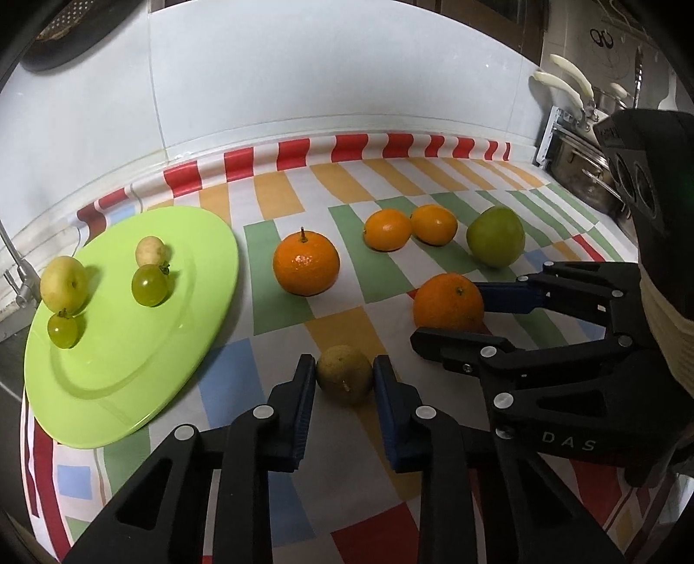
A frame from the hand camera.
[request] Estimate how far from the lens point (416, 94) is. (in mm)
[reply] It's roughly 295 mm from the lens.
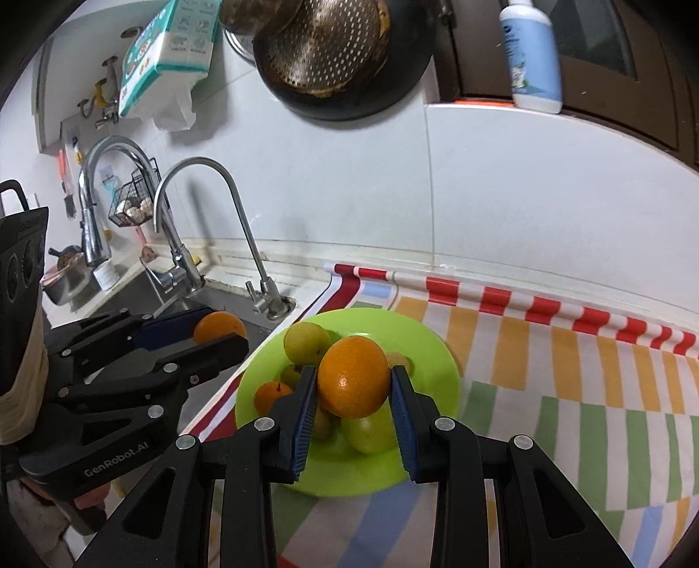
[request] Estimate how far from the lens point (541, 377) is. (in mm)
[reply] It's roughly 225 mm from the lens.
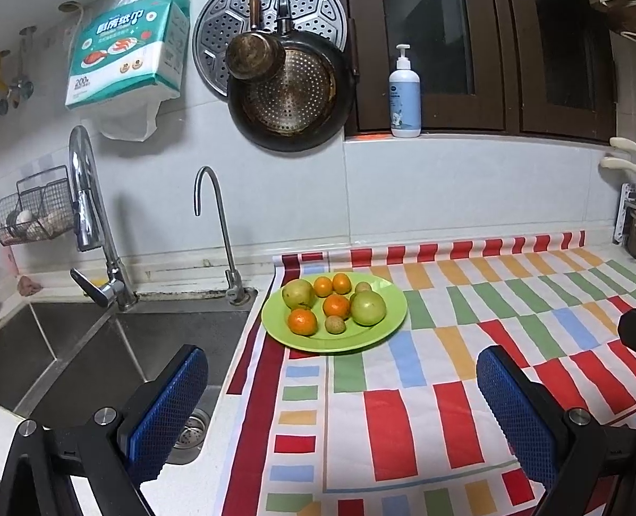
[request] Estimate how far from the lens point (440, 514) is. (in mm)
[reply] It's roughly 193 mm from the lens.
